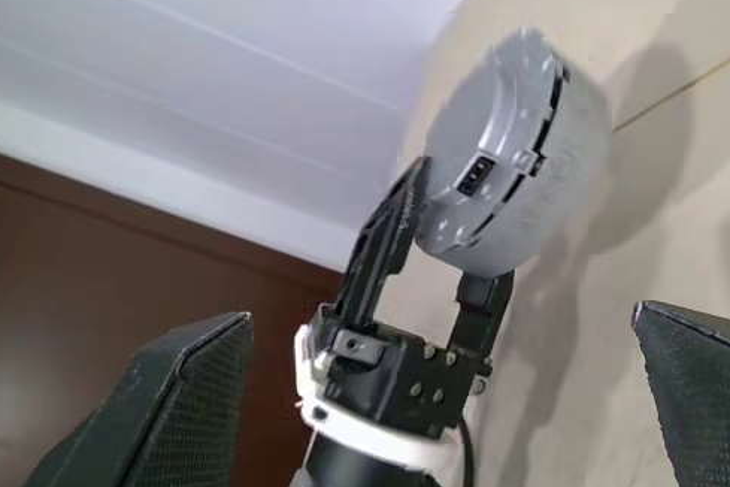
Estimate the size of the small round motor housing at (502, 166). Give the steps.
True size ≈ 8.0 cm
Endpoints: (425, 251), (585, 75)
Size in the image = √((585 − 425)² + (251 − 75)²) = 238 px
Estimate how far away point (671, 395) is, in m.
0.09
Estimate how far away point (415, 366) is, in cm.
21.7
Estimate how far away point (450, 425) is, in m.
0.23
